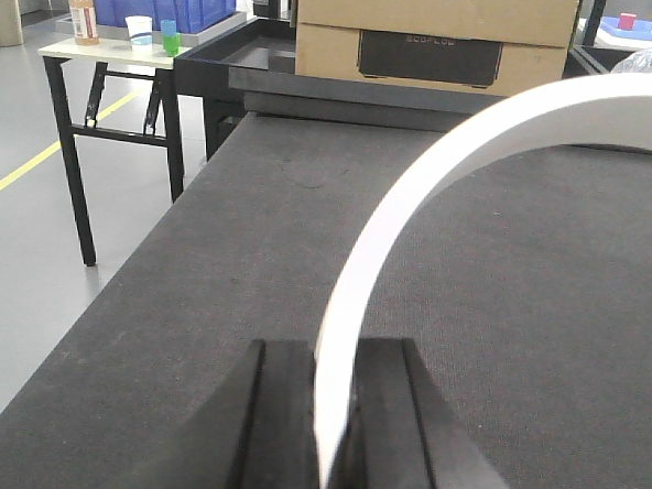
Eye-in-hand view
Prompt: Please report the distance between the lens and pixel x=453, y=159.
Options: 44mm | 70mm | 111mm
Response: 111mm

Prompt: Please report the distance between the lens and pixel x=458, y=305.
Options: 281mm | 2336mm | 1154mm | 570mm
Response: 570mm

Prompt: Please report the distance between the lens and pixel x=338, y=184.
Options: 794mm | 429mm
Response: 794mm

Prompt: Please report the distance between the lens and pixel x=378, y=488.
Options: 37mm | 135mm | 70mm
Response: 70mm

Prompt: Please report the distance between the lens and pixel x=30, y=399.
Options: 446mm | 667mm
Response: 446mm

